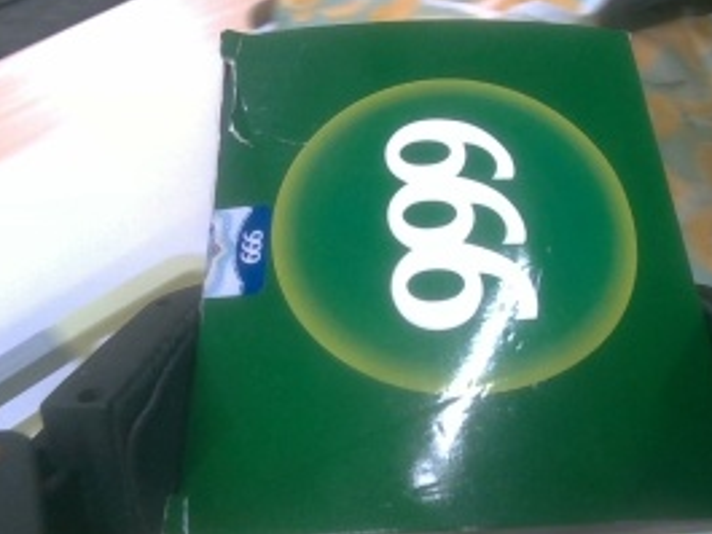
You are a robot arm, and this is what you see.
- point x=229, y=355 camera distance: 0.081 m
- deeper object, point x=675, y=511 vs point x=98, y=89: point x=98, y=89
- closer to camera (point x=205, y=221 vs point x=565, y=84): point x=565, y=84
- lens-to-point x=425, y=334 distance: 0.080 m
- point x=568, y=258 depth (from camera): 0.084 m
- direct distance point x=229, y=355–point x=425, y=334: 0.027 m
